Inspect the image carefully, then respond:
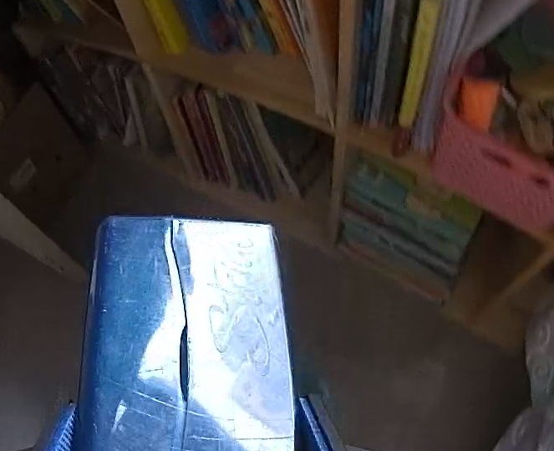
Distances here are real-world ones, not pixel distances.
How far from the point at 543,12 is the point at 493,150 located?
21.4cm

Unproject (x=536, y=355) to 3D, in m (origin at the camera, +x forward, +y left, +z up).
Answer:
(0.638, -0.370, -0.167)

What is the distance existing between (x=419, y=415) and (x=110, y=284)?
0.807 metres

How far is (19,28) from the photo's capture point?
0.726m

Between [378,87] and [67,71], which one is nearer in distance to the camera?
[378,87]

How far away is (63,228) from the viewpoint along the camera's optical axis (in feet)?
3.200

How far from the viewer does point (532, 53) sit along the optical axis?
495 mm

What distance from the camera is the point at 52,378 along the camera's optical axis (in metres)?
0.848

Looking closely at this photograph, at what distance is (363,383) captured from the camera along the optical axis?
840 millimetres

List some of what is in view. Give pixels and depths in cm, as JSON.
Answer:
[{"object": "pink basket", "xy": [515, 174], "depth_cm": 47.1}, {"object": "wooden bookshelf", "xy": [340, 15], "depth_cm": 43.6}, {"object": "dark blue box", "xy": [185, 400], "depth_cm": 10.7}]

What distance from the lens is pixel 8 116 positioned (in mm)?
738

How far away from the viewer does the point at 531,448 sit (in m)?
0.523

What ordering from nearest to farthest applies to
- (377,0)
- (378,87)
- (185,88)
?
1. (377,0)
2. (378,87)
3. (185,88)

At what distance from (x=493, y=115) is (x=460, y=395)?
532 millimetres

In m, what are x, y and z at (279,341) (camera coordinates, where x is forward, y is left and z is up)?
(0.121, -0.001, -0.028)

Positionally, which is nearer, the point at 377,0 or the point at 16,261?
the point at 377,0

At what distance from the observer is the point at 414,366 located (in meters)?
0.848

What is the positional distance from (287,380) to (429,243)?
2.170ft
